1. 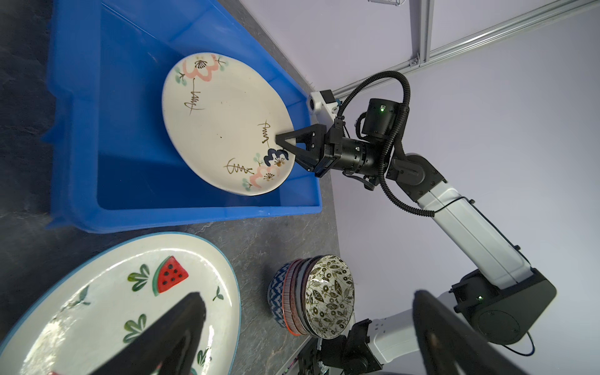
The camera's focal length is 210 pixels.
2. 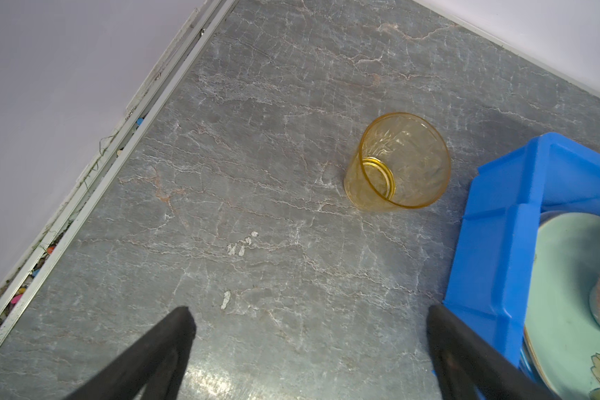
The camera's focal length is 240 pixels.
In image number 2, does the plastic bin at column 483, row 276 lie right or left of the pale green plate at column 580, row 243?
Left.

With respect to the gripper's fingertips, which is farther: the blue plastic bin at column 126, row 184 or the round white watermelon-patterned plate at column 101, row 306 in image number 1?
The blue plastic bin.

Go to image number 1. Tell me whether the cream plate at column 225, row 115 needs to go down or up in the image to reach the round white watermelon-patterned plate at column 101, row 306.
Down.

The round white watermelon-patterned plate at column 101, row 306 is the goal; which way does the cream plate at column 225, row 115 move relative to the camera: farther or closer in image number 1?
Closer.

